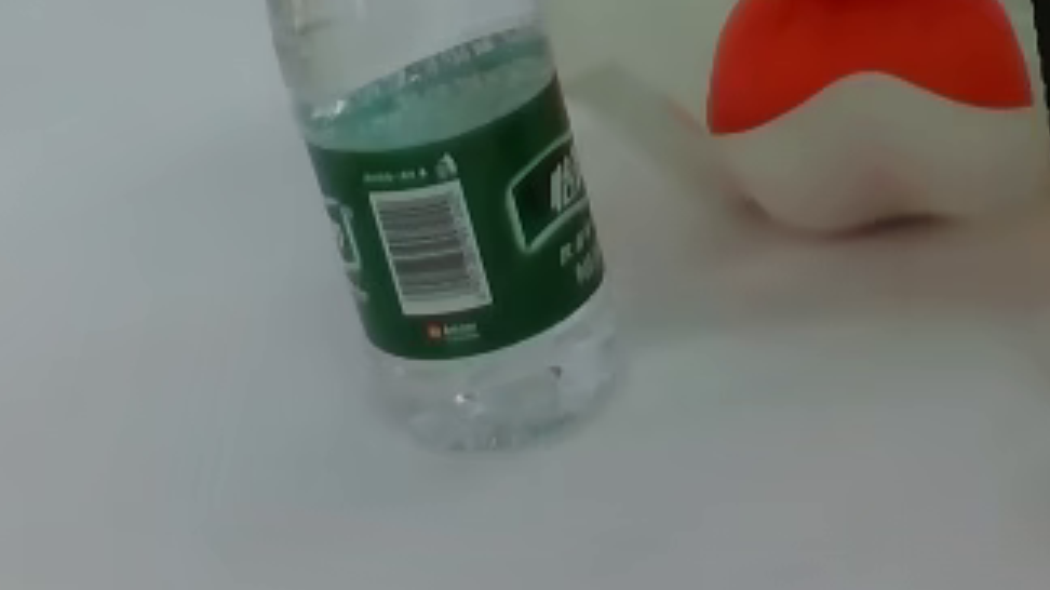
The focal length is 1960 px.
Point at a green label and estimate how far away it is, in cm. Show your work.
Position in the image: (468, 254)
Edge pixels: (349, 265), (583, 198)
Apparent size = sqrt((583 - 349)^2 + (265 - 198)^2) = 243 px
True size ≈ 5.5 cm
Depth = focal length * true size / apparent size = 1960 * 5.5 / 243 = 44.4 cm
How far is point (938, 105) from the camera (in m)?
0.458
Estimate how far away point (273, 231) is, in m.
0.598
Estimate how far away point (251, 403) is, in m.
0.502
